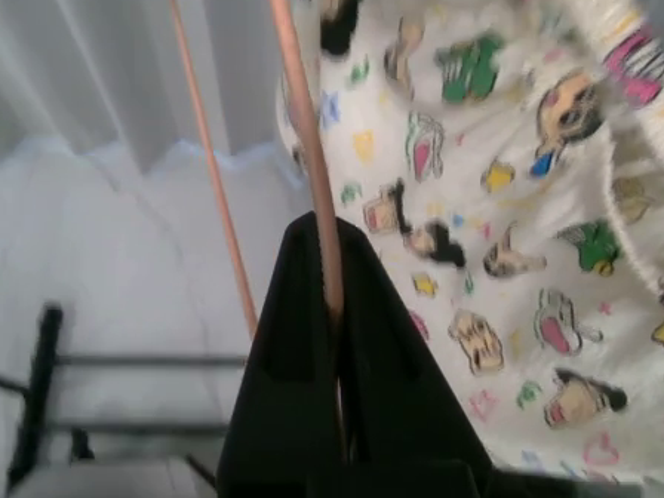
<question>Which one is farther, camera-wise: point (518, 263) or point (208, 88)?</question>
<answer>point (208, 88)</answer>
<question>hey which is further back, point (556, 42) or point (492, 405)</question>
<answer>point (492, 405)</answer>
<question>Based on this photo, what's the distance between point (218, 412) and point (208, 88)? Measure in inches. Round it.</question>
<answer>29 in</answer>
